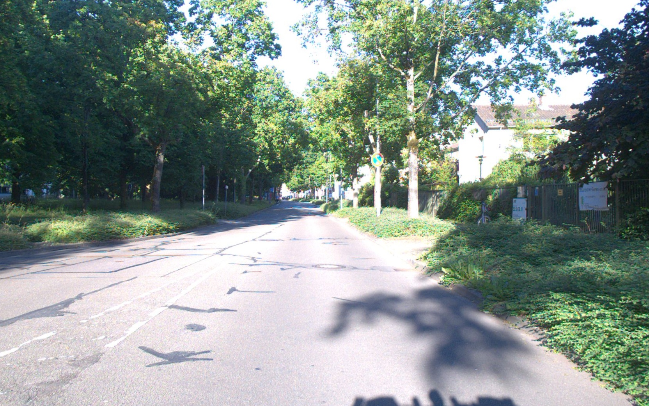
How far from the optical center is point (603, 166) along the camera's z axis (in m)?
15.1

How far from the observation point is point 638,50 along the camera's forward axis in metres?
14.8

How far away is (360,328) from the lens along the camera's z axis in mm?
7489

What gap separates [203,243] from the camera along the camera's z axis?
20365 mm

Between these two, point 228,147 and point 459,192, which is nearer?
point 459,192

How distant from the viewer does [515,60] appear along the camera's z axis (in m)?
24.8

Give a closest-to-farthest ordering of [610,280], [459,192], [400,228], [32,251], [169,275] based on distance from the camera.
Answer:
[610,280] < [169,275] < [32,251] < [400,228] < [459,192]

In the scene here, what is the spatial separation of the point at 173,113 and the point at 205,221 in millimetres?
5707

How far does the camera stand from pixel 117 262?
14390mm

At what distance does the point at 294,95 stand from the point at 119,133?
107 ft

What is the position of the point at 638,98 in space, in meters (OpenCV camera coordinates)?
(7.35, -2.33, 14.86)

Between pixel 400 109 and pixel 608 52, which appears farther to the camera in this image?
pixel 400 109

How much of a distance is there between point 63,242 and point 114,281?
11230 mm

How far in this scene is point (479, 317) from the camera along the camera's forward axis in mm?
8312

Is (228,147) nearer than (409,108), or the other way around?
(409,108)

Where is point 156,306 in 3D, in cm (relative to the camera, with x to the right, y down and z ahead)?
(-229, 134, 858)

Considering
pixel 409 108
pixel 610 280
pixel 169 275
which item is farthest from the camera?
pixel 409 108

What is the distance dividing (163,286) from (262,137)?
5457cm

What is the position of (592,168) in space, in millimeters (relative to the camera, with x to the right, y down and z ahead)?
(6442, -785, 15278)

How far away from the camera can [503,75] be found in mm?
23310

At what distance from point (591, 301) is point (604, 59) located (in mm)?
9988

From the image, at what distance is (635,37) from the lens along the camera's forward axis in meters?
15.6

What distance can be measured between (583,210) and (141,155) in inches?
1320
